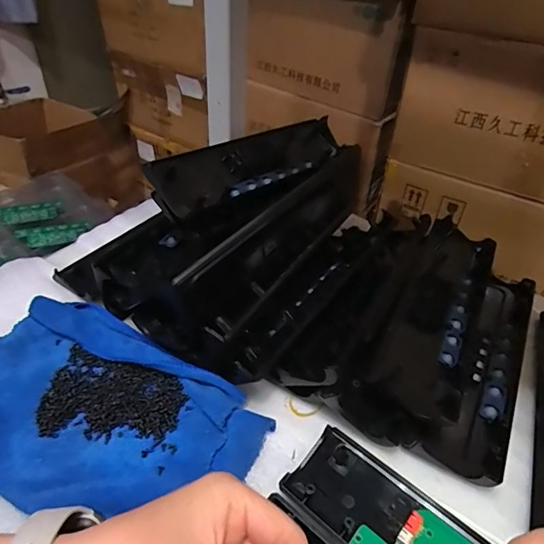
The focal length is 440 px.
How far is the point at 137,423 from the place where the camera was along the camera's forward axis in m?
0.336

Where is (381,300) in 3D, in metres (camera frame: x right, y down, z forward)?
(0.097, 0.025, 0.391)

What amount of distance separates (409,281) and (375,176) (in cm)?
90.3

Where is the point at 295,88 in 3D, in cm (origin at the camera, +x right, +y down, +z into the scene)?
(6.5, -50.7, 122.0)

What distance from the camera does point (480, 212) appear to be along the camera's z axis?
0.961 m

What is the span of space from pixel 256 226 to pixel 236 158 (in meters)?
0.113

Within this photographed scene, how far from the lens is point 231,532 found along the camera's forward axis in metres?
0.208

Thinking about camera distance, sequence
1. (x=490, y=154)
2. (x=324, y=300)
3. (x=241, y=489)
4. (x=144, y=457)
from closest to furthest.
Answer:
(x=241, y=489) < (x=144, y=457) < (x=324, y=300) < (x=490, y=154)

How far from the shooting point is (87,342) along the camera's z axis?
0.384 meters

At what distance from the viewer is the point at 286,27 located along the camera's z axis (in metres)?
1.192

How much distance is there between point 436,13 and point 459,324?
65.0cm

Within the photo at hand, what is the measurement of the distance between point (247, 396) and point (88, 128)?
4.846 ft

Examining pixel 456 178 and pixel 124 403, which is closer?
pixel 124 403

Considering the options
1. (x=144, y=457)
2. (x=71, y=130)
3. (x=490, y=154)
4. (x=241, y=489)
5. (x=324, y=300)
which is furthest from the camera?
(x=71, y=130)

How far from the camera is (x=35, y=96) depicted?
1.551m

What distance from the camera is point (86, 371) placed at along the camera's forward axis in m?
0.371

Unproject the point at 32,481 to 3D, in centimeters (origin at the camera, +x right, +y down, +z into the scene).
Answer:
(-16.2, 14.2, 29.8)

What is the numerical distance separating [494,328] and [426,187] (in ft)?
2.058

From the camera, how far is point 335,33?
1.249 m

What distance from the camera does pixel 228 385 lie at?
1.162ft

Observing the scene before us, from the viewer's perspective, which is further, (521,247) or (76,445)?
(521,247)

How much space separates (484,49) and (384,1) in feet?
0.993

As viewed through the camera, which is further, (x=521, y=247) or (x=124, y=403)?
(x=521, y=247)
